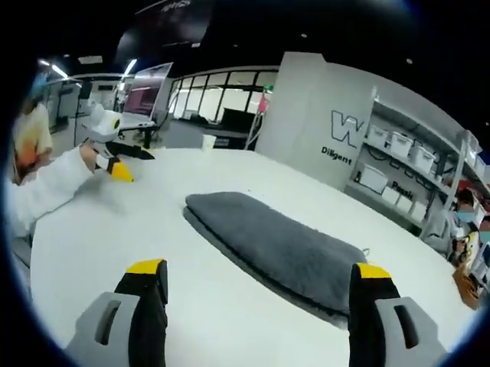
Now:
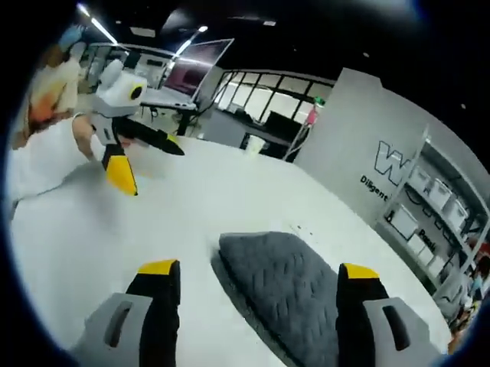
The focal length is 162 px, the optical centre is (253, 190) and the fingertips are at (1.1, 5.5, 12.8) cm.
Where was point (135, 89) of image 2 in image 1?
[116, 121]
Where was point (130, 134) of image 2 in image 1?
[115, 152]
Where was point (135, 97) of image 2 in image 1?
[116, 126]
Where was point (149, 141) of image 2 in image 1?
[129, 153]
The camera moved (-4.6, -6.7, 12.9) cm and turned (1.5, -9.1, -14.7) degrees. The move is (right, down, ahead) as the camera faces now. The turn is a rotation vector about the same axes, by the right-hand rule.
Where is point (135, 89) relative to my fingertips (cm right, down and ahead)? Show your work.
Match in image 1: (116, 121)
Lens distortion: too large to triangulate
Depth by eye ≈ 14.5 cm
Right of the camera ≈ -16.2 cm
Down from the camera ≈ -13.9 cm
Offset = (right, down, depth) − fingertips = (-16.2, -13.9, 14.5) − (1.1, 5.5, 12.8) = (-17.3, -19.4, 1.7) cm
Between the fingers? no
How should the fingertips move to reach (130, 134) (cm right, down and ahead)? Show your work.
Match in image 1: (115, 152)
Lens distortion: too large to triangulate
Depth by eye ≈ 19.8 cm
Right of the camera ≈ -20.4 cm
Down from the camera ≈ -9.3 cm
Offset = (right, down, depth) − fingertips = (-20.4, -9.3, 19.8) − (1.1, 5.5, 12.8) = (-21.5, -14.8, 7.0) cm
Between the fingers? no
